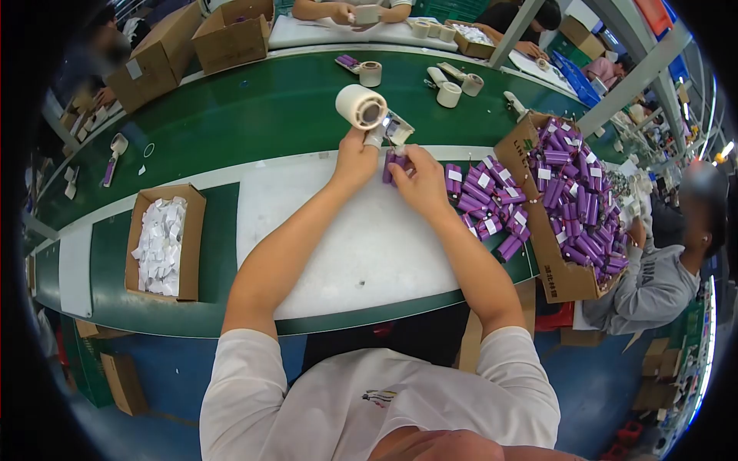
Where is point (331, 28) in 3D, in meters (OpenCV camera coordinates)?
(-0.165, -0.638, 0.537)

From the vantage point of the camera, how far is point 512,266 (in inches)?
18.47

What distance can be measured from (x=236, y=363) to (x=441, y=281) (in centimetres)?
34.5

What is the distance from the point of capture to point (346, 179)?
1.105 ft

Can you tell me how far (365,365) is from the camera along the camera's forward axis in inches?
14.49

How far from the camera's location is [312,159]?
0.434 meters

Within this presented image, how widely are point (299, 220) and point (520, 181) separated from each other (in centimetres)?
46.2

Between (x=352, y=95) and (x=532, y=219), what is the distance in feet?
1.481

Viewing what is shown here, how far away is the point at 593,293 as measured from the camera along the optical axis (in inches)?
12.18

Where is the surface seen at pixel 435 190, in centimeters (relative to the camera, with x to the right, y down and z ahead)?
(7.8, -5.8, 35.1)

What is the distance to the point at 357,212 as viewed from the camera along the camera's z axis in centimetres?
42.7

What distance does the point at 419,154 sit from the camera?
35.1 cm

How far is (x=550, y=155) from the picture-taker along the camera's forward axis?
389 millimetres

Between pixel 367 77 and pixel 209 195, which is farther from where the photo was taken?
pixel 367 77

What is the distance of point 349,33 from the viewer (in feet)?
1.743

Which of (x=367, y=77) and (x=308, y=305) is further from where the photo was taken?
(x=367, y=77)

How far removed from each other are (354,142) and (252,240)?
24.6 centimetres

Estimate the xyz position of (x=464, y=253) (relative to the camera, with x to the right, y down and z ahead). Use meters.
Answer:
(0.131, 0.042, 0.369)

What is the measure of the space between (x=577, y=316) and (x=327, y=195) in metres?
1.162

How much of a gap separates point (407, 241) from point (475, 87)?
51.9 centimetres
